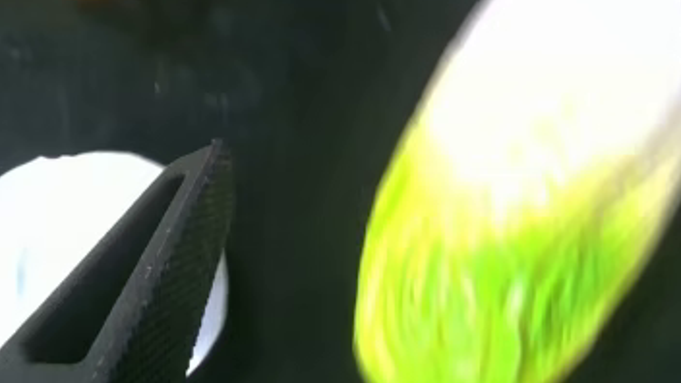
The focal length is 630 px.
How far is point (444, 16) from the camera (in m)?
0.24
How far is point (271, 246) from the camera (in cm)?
25.3
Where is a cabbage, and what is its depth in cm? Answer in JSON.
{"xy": [544, 176], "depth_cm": 17.7}
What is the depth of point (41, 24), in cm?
25.7
